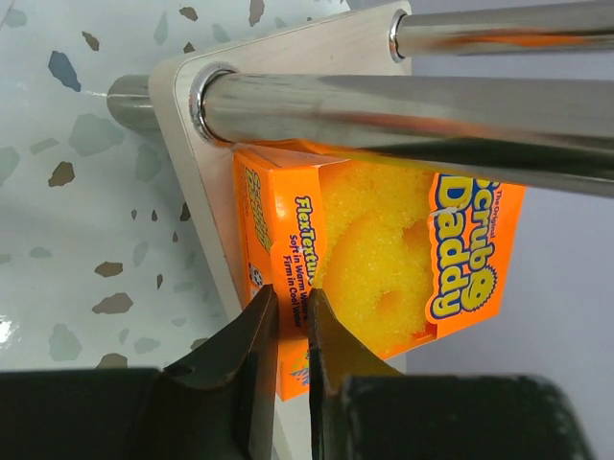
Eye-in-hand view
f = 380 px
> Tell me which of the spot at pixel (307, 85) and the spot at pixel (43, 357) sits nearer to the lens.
The spot at pixel (307, 85)
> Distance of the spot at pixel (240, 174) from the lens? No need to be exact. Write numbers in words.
Six inches
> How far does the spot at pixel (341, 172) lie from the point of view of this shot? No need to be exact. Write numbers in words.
Five inches
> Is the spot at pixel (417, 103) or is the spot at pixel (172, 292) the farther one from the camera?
The spot at pixel (172, 292)
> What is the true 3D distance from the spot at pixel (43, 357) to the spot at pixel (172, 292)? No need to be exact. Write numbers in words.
Three inches
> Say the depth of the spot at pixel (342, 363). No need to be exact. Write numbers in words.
Three inches
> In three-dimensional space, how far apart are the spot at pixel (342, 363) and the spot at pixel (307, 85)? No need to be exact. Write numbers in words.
Three inches
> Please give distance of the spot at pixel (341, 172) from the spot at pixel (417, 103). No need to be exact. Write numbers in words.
Two inches
